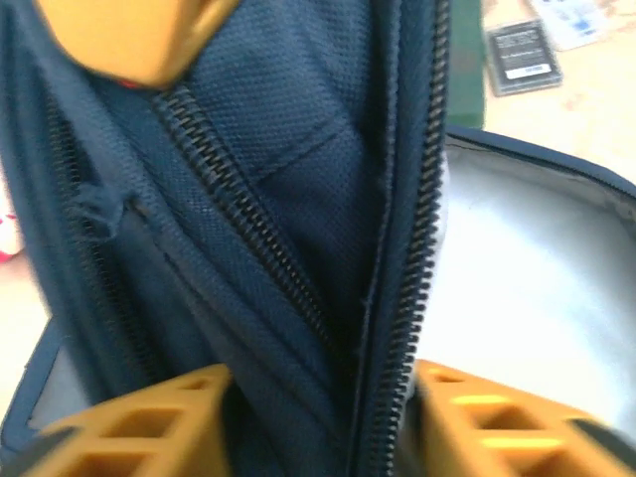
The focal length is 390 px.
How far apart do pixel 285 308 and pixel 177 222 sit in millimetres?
26

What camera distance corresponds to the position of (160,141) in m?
0.063

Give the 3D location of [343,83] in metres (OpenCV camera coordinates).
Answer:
(0.005, -0.026, 0.066)

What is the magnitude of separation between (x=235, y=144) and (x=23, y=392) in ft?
1.107

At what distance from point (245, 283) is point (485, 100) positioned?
1.133 ft

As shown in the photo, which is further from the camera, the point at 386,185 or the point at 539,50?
the point at 539,50

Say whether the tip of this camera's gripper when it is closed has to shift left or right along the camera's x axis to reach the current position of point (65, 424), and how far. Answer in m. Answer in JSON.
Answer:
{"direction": "left", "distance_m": 0.043}

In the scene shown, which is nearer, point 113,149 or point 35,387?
point 113,149

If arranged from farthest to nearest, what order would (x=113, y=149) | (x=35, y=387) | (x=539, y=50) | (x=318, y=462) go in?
(x=539, y=50)
(x=35, y=387)
(x=318, y=462)
(x=113, y=149)

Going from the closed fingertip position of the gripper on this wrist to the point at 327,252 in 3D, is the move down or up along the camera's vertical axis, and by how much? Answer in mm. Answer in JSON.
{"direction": "up", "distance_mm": 31}

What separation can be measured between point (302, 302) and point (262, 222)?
0.018m

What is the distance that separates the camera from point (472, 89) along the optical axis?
1.156 feet

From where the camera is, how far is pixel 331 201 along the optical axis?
72 millimetres

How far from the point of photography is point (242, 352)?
0.076m

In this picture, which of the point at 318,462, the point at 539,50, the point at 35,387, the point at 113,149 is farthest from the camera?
the point at 539,50

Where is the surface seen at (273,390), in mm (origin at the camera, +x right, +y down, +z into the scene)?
(-8, 31, 77)

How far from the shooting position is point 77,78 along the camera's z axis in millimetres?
61

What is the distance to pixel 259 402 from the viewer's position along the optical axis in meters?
0.078

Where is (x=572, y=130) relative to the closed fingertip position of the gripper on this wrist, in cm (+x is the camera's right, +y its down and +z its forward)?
(22.1, -12.4, 23.4)

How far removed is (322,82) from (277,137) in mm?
12

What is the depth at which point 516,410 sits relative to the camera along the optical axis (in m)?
0.066

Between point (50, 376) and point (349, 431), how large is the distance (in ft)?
1.000

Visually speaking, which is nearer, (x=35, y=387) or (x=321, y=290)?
(x=321, y=290)

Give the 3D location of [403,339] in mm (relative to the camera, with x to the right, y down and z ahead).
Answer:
(16, 19, 70)

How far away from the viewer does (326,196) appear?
0.071 meters

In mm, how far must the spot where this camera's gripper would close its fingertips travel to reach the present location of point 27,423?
301

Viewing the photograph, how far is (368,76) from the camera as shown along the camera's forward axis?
2.60 inches
